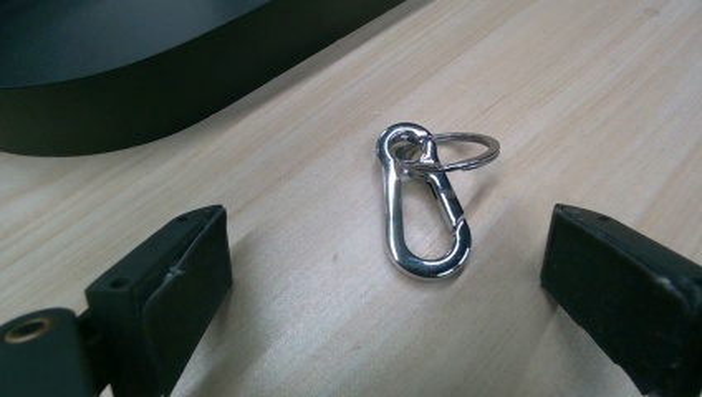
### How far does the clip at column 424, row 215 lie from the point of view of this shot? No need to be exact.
4 inches

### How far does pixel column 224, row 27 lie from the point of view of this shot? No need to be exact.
4 inches

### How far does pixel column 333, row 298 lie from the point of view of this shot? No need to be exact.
4 inches

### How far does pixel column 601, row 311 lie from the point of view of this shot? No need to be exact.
3 inches

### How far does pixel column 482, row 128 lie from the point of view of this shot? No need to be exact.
5 inches

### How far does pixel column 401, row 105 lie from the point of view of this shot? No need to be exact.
5 inches

